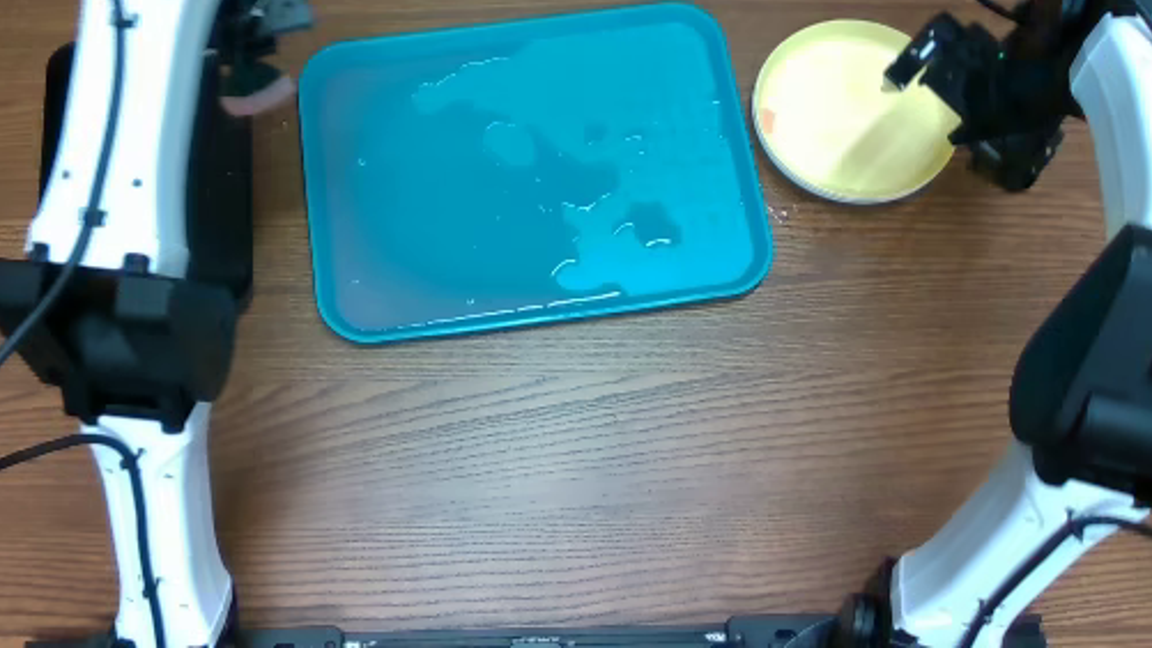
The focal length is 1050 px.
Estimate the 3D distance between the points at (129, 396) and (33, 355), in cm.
6.7
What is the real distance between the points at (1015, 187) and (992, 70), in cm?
10.7
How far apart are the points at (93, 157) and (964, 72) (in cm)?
62.6
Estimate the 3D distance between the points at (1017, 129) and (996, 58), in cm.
6.8
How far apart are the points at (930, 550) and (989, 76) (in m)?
0.334
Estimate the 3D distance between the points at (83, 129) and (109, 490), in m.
0.222
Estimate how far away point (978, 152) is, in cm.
80.0
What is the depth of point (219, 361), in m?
0.567
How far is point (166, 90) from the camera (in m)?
0.505
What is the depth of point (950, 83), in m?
0.784
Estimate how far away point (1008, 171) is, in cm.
79.2
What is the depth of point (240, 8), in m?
0.649
